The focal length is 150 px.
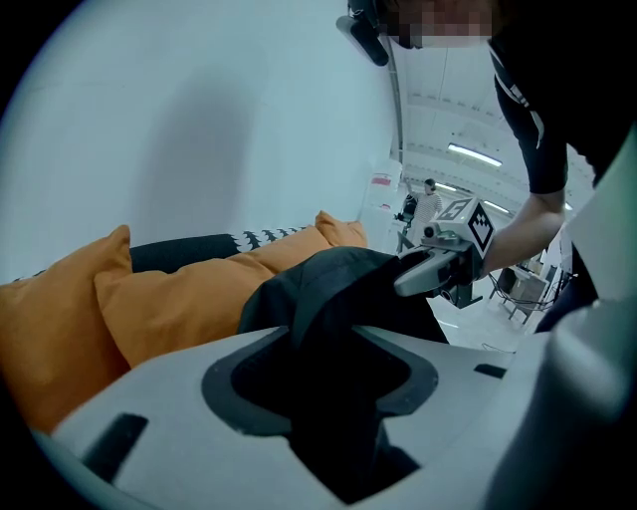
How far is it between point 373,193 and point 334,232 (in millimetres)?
1002

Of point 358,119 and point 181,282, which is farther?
point 358,119

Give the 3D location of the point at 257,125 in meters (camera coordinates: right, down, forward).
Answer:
(-0.167, -0.352, 0.315)

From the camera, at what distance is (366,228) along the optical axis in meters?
1.348

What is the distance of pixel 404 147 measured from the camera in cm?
295.5

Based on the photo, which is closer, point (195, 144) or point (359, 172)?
point (195, 144)

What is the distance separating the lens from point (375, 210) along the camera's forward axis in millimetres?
1273

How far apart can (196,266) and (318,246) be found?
30.7 centimetres

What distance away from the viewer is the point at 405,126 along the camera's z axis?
6.939 feet

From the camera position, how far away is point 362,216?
1.342m

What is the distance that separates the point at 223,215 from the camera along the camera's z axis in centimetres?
33.8

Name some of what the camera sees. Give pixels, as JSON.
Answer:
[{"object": "plain pale wall", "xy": [198, 120]}]

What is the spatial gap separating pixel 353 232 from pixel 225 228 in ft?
1.840

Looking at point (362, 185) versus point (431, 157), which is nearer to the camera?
point (362, 185)

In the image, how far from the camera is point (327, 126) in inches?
22.65

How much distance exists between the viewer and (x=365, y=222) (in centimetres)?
133.8

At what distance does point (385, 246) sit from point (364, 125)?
104.1 centimetres

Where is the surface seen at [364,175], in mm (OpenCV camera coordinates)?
(412, -708, 1224)
